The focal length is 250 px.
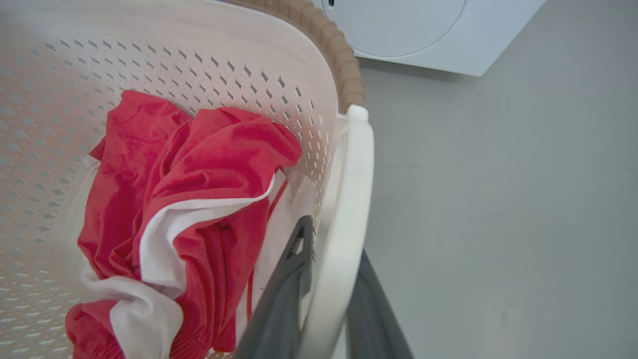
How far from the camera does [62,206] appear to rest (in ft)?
0.731

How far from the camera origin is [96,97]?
209mm

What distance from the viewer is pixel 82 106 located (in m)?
0.212

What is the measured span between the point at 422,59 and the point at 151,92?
25.6 centimetres

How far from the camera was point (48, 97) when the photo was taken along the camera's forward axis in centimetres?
19.8

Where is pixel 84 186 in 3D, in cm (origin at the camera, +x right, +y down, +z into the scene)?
(-23.0, -1.1, 23.3)

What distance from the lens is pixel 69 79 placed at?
7.69 inches

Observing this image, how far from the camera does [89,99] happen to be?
0.210 m

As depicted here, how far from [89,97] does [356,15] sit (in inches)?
9.86

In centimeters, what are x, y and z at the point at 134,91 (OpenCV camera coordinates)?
(-15.2, -8.8, 19.7)

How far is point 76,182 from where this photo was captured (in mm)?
231

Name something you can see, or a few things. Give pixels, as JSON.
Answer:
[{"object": "white washing machine", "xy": [423, 30]}]

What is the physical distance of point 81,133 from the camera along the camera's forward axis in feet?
0.732
